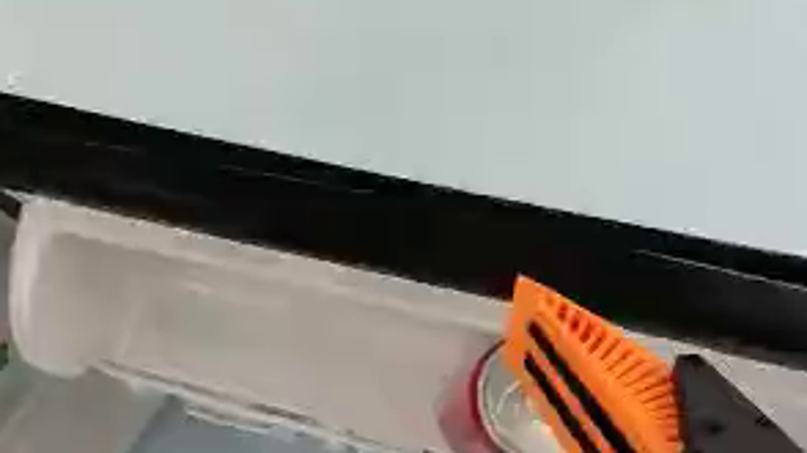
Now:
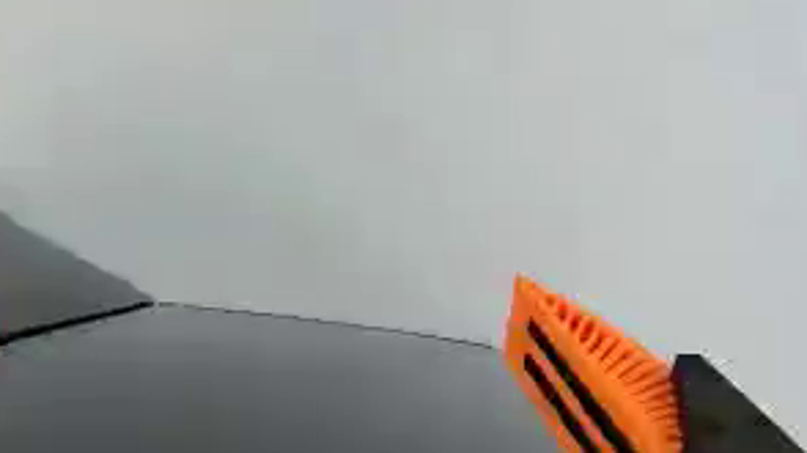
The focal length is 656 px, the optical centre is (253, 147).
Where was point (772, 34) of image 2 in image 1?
[790, 170]
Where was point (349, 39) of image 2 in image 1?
[415, 130]
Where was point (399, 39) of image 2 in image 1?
[459, 136]
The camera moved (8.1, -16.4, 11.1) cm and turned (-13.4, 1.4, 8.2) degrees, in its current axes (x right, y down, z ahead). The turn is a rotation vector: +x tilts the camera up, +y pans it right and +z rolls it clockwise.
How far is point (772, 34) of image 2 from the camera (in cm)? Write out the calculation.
Match in image 1: (790, 170)
Lens distortion: small
Corrected for the turn = (790, 170) rotated by (13.4, -1.4, -8.2) degrees = (768, -61)
Parallax in y = -61 − 34 = -95 px
Pixels from centre = -61 − 147 = -208 px
Depth = (focal length × move down − pixels from centre × move ahead) / parallax = (656 × (-16.4) − (-208) × 11.1) / (-95) = (-10758.4 − (-2308.8)) / (-95) = -8449.6 / (-95) = 88.9 cm
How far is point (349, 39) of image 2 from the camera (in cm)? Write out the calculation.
Match in image 1: (415, 130)
Lens distortion: small
Corrected for the turn = (415, 130) rotated by (13.4, -1.4, -8.2) degrees = (389, -49)
Parallax in y = -49 − 39 = -88 px
Pixels from centre = -49 − 147 = -196 px
Depth = (focal length × move down − pixels from centre × move ahead) / parallax = (656 × (-16.4) − (-196) × 11.1) / (-88) = (-10758.4 − (-2175.6)) / (-88) = -8582.8 / (-88) = 97.5 cm
